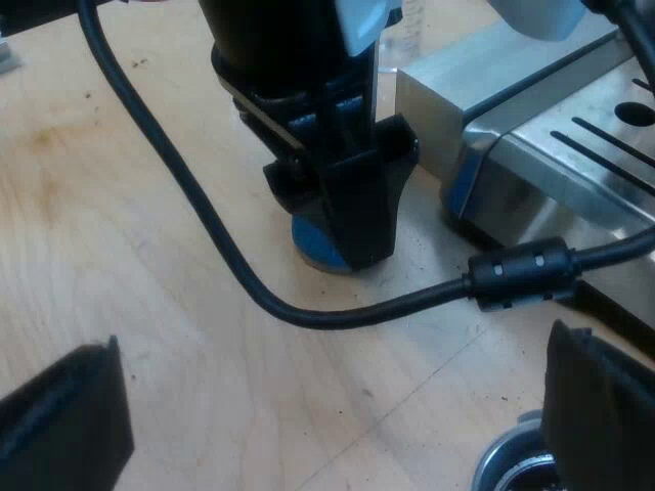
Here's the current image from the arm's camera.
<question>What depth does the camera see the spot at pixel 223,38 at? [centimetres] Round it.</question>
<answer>21 cm</answer>
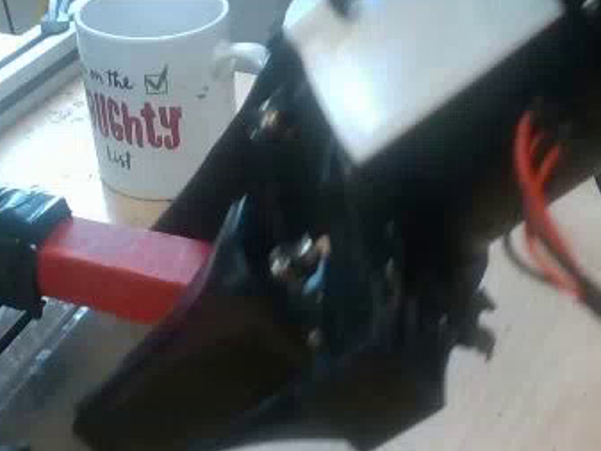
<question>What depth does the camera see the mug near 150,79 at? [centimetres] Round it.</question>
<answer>55 cm</answer>
